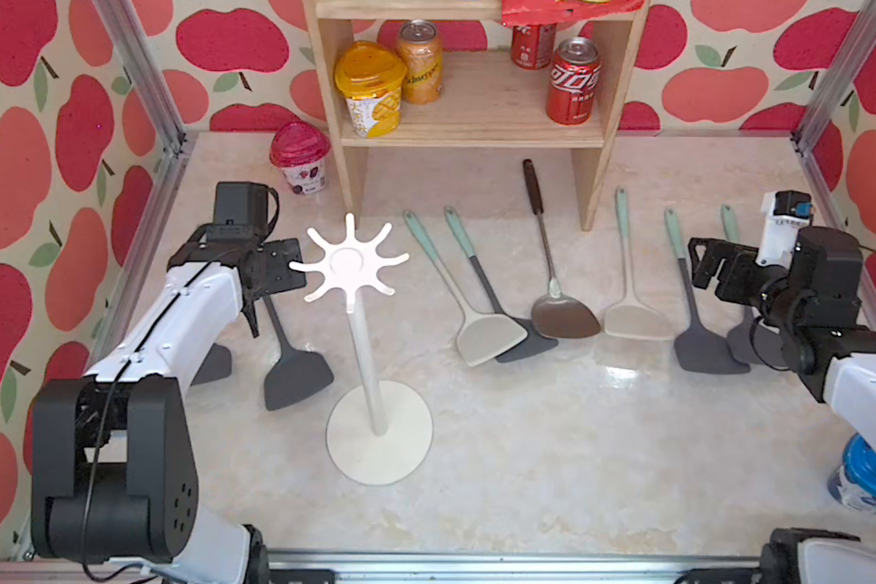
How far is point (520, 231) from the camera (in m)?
1.10
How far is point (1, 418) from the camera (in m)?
0.80
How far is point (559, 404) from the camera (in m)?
0.91
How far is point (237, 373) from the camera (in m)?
0.94
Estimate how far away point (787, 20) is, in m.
1.09
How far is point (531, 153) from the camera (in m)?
1.21
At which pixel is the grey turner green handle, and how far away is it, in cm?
(702, 354), 92.5 cm
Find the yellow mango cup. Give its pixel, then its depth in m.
(370, 74), 0.866 m
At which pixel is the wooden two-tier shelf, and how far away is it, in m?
(487, 100), 0.988 m
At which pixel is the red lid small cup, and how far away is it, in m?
(300, 148), 1.086 m
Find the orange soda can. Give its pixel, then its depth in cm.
(419, 40), 90.3 cm
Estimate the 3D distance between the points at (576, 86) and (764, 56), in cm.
47.0
